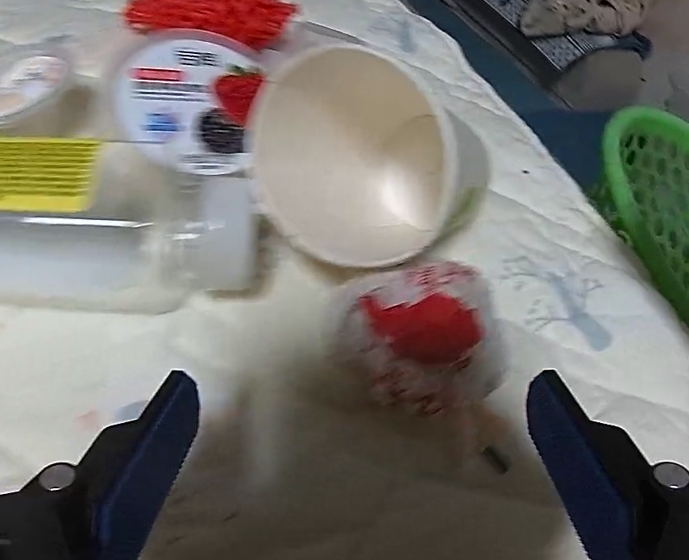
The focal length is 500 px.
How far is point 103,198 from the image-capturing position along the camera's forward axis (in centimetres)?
13.7

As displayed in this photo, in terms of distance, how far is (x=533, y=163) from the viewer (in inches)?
10.60

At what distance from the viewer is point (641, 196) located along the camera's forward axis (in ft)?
1.359

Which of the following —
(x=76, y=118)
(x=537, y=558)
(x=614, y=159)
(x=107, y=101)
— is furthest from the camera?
(x=614, y=159)

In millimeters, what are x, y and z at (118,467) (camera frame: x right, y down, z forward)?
(-39, 33, 76)

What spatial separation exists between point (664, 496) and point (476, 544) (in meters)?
0.097

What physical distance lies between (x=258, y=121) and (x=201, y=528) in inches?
5.32

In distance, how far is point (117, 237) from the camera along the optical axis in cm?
18.8

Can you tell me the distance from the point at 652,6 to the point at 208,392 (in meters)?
1.179

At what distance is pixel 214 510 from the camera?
0.139 meters

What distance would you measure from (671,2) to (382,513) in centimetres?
115.5

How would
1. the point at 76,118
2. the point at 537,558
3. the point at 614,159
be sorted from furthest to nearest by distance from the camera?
the point at 614,159
the point at 76,118
the point at 537,558

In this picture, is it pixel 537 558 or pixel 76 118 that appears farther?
pixel 76 118

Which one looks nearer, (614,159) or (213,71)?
(213,71)

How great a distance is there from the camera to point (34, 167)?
0.438 ft

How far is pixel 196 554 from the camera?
12.9 cm

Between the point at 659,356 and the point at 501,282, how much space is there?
91 millimetres

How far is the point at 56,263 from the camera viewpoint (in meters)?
0.175

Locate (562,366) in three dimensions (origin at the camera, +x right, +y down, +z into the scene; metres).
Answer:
(0.092, 0.038, 0.193)

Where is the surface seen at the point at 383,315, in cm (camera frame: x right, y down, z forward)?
(1.2, 1.1, 14.9)

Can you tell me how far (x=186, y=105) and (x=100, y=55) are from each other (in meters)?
0.128

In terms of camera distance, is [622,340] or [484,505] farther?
[622,340]

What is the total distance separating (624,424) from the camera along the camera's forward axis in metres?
0.181
